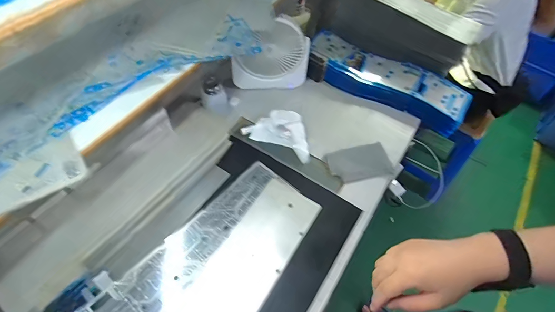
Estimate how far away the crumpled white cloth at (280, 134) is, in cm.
72.4
